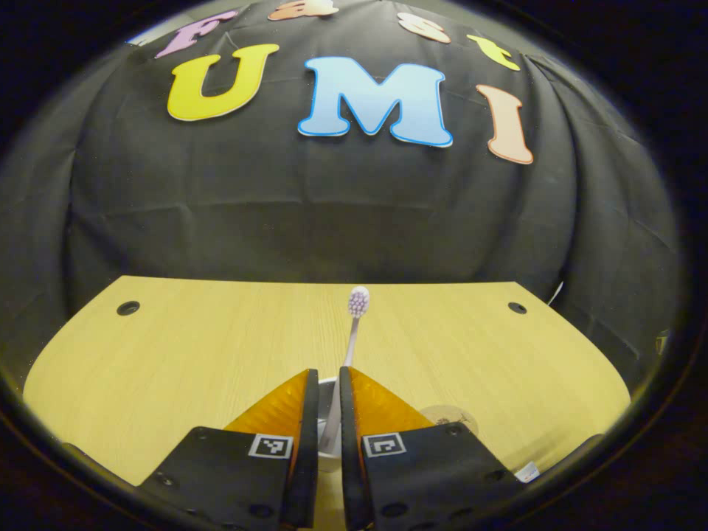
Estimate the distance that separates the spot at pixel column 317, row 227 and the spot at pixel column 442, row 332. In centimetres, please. About 47.6 centimetres.
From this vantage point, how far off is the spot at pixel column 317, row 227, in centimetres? About 68.6 centimetres.
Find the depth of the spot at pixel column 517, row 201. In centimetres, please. About 76.8 centimetres.
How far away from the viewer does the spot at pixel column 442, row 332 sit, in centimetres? About 41.5 centimetres.
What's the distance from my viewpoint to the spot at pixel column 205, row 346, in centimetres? About 29.7 centimetres.
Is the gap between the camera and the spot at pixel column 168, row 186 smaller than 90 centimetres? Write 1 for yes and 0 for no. 1
